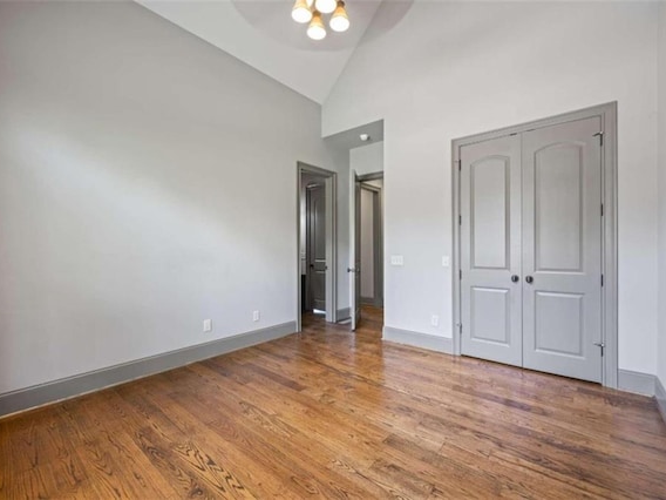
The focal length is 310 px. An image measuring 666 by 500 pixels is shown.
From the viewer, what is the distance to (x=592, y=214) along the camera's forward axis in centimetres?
273

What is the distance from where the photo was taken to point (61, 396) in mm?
2451

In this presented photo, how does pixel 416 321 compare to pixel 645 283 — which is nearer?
pixel 645 283

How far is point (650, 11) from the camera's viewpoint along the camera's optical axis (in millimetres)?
2471

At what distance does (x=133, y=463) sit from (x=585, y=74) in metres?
4.41

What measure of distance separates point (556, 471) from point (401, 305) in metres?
2.32

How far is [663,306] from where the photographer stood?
233cm

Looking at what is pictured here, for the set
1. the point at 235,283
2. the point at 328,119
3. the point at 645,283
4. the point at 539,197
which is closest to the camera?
the point at 645,283

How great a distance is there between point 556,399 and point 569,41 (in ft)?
10.1

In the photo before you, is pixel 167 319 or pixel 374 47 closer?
pixel 167 319

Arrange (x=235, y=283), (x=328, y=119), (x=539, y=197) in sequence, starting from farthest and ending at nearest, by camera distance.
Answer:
(x=328, y=119)
(x=235, y=283)
(x=539, y=197)

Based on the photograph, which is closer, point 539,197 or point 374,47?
point 539,197

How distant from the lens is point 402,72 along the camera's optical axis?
3851 millimetres

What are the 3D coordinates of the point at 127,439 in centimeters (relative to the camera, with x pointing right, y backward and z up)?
(-131, -196, -120)

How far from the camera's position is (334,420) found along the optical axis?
7.11ft

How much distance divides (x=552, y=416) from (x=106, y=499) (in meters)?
2.76

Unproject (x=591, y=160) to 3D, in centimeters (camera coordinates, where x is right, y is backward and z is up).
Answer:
(224, -273, 78)

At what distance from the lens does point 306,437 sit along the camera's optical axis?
1.98 meters

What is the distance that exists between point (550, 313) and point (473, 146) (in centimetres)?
185

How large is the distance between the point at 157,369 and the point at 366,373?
2.03 m

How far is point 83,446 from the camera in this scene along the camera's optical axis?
1.89m

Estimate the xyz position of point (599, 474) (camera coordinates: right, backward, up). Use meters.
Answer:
(1.40, -1.65, -1.18)

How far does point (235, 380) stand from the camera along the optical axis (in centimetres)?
285
